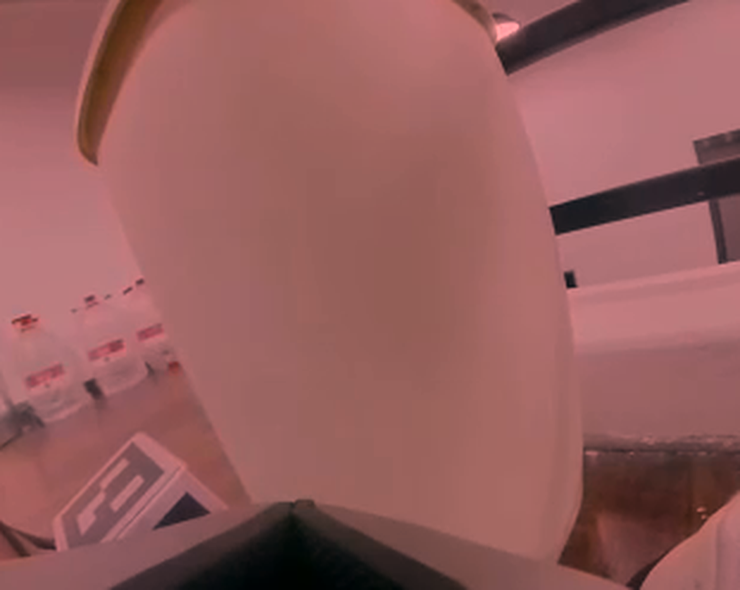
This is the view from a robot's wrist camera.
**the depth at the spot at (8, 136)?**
Somewhere near 4.9 feet.

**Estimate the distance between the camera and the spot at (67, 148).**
Approximately 5.8 feet.

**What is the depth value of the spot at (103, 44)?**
0.4 feet from the camera.

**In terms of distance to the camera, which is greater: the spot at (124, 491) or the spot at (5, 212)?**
That's the spot at (5, 212).

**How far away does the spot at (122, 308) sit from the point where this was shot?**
Close to 6.0 feet.

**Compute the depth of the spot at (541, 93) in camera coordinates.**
That's 14.6 feet.

